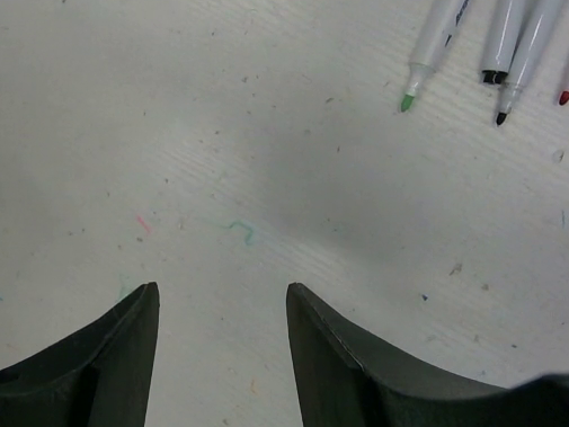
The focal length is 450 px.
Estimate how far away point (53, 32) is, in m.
0.258
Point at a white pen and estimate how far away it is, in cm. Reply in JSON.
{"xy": [510, 10], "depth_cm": 17.8}
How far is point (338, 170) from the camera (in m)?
0.220
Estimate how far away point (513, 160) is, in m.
0.194
